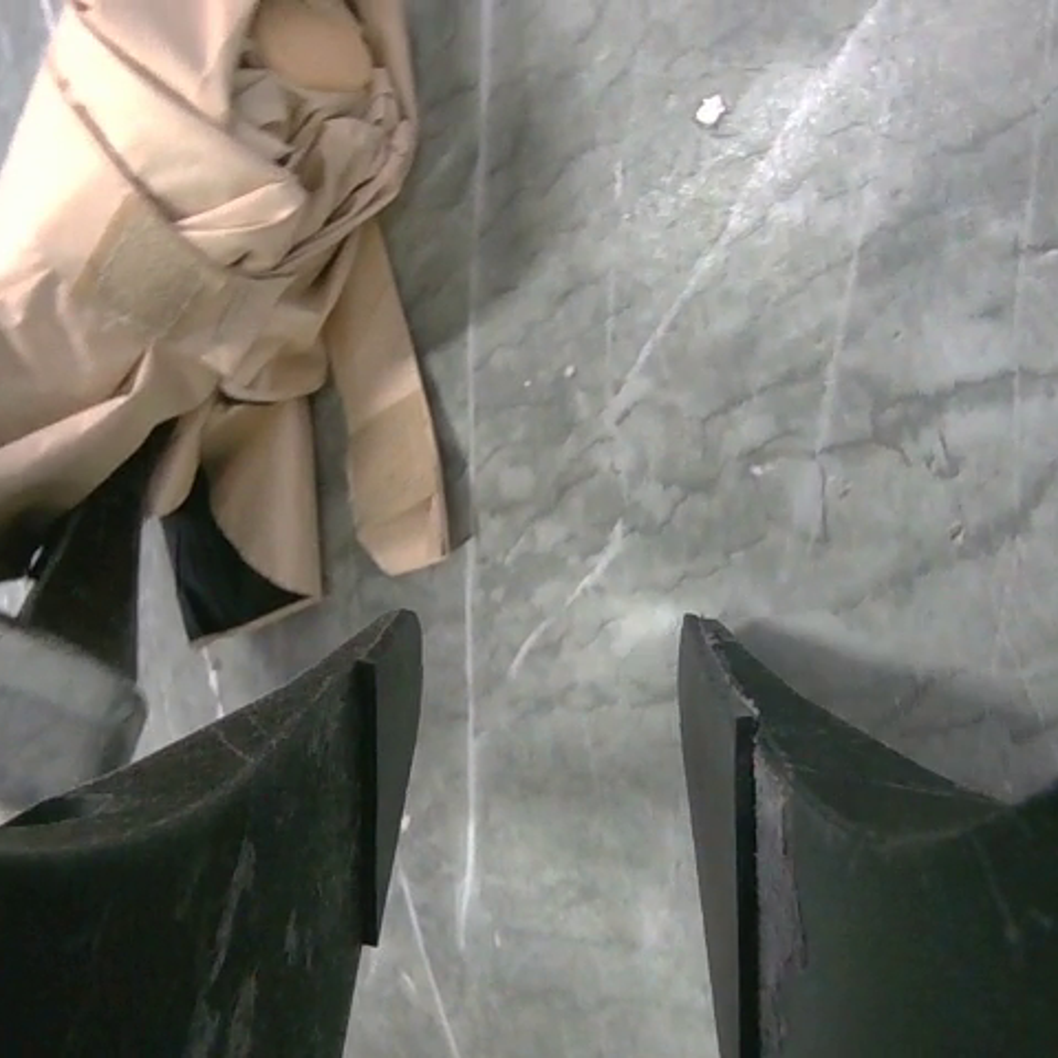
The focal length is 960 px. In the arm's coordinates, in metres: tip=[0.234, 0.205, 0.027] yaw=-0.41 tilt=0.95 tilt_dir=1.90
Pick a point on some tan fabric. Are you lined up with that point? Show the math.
Tan fabric: pixel (181, 292)
Spot straight below the gripper: (638, 613)
Gap right in the image ≈ -0.067 m
Gap up in the image ≈ 0.054 m
Image right, in the arm's axes = (cos(yaw), sin(yaw)) = (cos(-0.41), sin(-0.41)) = (0.917, -0.399)
Image up, in the arm's axes = (-sin(yaw), cos(yaw)) = (0.399, 0.917)
Move = gap right · image right + gap up · image up = -0.067 · (0.917, -0.399) + 0.054 · (0.399, 0.917) = (-0.040, 0.076) m
Goal = tip + move = (0.234, 0.205) + (-0.040, 0.076) = (0.194, 0.281) m
Length of the move = √((-0.040)² + 0.076²) = 0.086 m
Lined up (within 0.02 m)? 0.086 ≥ 0.02, so no
